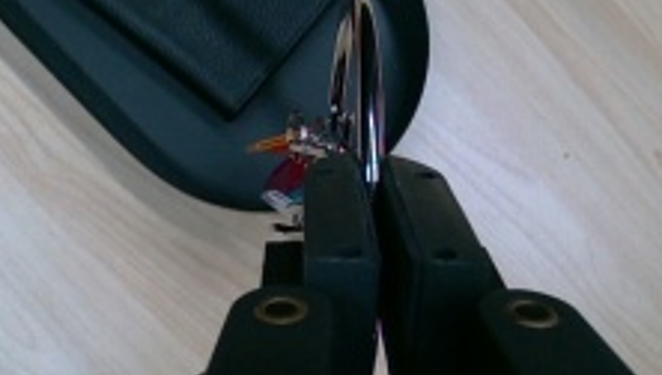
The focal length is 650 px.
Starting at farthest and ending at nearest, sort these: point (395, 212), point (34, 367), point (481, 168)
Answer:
point (481, 168), point (34, 367), point (395, 212)

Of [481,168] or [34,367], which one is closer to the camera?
[34,367]

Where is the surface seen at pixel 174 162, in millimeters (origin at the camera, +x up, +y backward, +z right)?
(12, -306, -75)

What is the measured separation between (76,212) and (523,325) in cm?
26.7

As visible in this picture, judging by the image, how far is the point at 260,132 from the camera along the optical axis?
1.031 feet

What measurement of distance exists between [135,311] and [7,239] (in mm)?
67

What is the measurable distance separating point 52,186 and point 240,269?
96mm

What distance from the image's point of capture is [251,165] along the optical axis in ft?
1.03

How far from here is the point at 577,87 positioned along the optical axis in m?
0.35

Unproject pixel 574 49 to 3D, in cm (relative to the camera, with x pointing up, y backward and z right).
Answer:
(7.4, -34.8, 12.9)

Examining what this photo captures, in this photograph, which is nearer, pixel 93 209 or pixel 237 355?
pixel 237 355

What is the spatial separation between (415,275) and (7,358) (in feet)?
0.89

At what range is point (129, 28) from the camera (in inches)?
11.34

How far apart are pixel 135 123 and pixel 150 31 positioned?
1.75 inches

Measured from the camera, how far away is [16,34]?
0.29 m

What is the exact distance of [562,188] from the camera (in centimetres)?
34.4

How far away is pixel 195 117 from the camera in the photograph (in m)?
0.31

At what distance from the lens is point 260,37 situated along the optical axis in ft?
0.97

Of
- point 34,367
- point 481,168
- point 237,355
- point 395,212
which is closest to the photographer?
point 237,355

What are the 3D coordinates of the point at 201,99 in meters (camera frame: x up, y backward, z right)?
(0.041, -0.299, -0.060)

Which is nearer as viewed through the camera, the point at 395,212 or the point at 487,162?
the point at 395,212

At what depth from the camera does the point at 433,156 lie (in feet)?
1.09

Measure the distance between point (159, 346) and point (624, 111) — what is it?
0.27 metres
